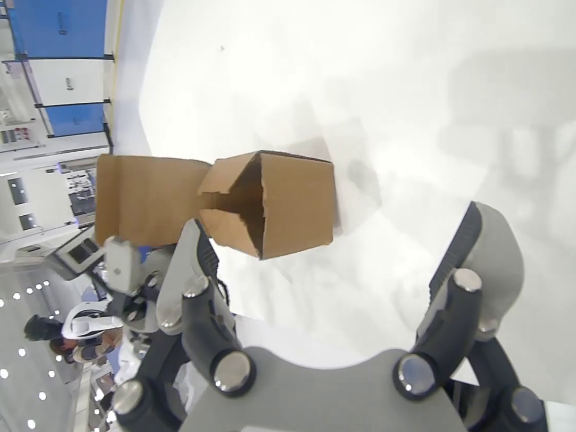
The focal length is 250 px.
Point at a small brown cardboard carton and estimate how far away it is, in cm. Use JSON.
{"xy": [282, 199], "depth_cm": 18.6}
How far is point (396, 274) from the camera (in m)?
0.22
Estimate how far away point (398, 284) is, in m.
0.23
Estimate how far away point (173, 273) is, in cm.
9.0
